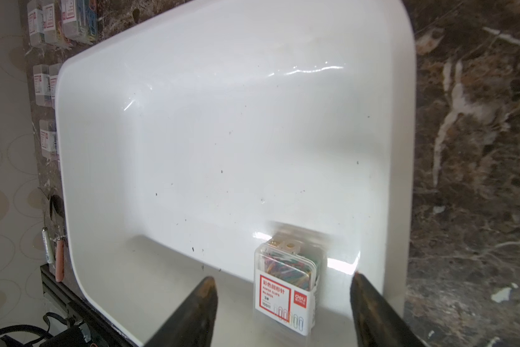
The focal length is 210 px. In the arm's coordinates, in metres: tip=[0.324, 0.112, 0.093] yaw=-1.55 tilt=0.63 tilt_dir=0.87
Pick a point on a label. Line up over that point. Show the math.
Label: at (284, 302)
Going straight down, the gripper lands at: (332, 232)
Offset right in the image ≈ -0.029 m
Offset up in the image ≈ -0.048 m
Image right, in the arm's axes = (cos(yaw), sin(yaw)) = (cos(-1.55), sin(-1.55)) = (0.021, -1.000)
Image up, in the arm's axes = (-sin(yaw), cos(yaw)) = (1.000, 0.021)
Move = offset right × image right + offset up × image up = -0.029 × (0.021, -1.000) + (-0.048) × (1.000, 0.021) = (-0.049, 0.028) m
Target = tip + move = (0.324, 0.112) + (-0.049, 0.028) = (0.275, 0.140) m
Length of the move = √((-0.049)² + 0.028²) = 0.056 m
Lined up to begin with (within 0.02 m)? 0.056 ≥ 0.02, so no
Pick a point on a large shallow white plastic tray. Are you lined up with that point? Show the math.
Large shallow white plastic tray: at (237, 115)
Going straight down, the gripper lands at: (332, 232)
Offset right in the image ≈ -0.089 m
Offset up in the image ≈ 0.091 m
Image right, in the arm's axes = (cos(yaw), sin(yaw)) = (cos(-1.55), sin(-1.55)) = (0.021, -1.000)
Image up, in the arm's axes = (-sin(yaw), cos(yaw)) = (1.000, 0.021)
Move = offset right × image right + offset up × image up = -0.089 × (0.021, -1.000) + 0.091 × (1.000, 0.021) = (0.089, 0.091) m
Target = tip + move = (0.324, 0.112) + (0.089, 0.091) = (0.413, 0.203) m
Length of the move = √(0.089² + 0.091²) = 0.127 m
Lined up (within 0.02 m)? 0.127 ≥ 0.02, so no
